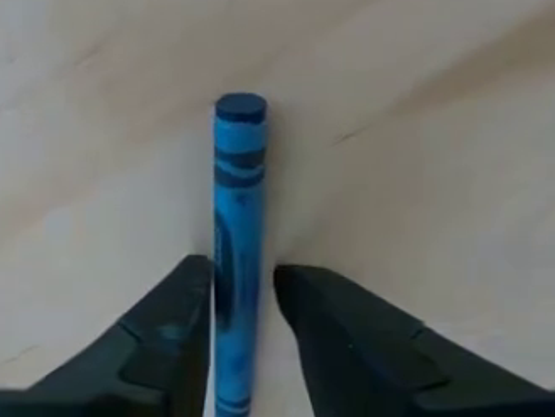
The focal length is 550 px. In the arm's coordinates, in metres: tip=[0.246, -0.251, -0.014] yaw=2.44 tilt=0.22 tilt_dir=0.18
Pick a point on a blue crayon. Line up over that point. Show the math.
Blue crayon: pixel (238, 218)
Going straight down, the gripper lands at: (261, 284)
Error right in the picture ≈ -0.004 m
Error up in the picture ≈ 0.020 m
Picture right, in the arm's axes = (cos(yaw), sin(yaw)) = (cos(2.44), sin(2.44)) = (-0.764, 0.645)
Picture up, in the arm's axes = (-sin(yaw), cos(yaw)) = (-0.645, -0.764)
Move = error right × picture right + error up × picture up = -0.004 × (-0.764, 0.645) + 0.020 × (-0.645, -0.764) = (-0.010, -0.018) m
Target = tip + move = (0.246, -0.251) + (-0.010, -0.018) = (0.236, -0.269) m
Length of the move = √((-0.010)² + (-0.018)²) = 0.021 m
Already lined up (within 0.02 m)? 0.021 ≥ 0.02, so no
